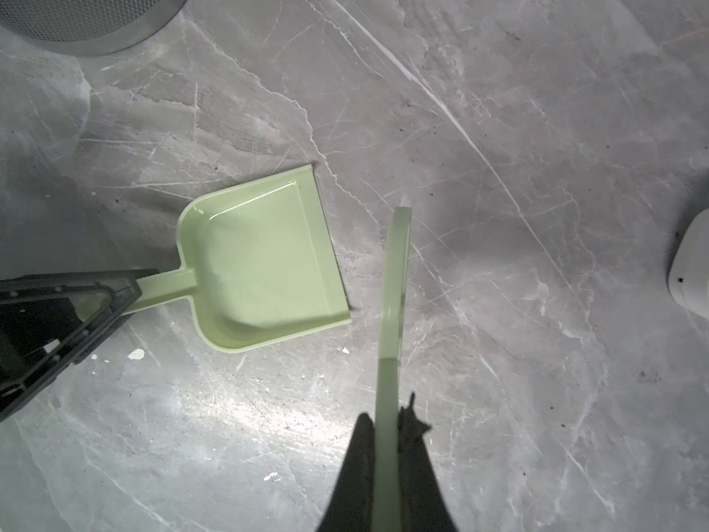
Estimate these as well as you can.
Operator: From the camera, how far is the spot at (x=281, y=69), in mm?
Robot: 271 mm
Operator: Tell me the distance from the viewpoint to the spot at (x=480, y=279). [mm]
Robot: 251 mm
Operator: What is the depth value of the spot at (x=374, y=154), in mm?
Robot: 262 mm
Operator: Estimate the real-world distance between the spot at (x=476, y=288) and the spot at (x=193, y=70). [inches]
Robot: 12.3 in
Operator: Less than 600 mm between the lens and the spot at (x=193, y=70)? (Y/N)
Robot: Y
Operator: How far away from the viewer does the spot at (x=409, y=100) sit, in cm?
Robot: 26.1 cm
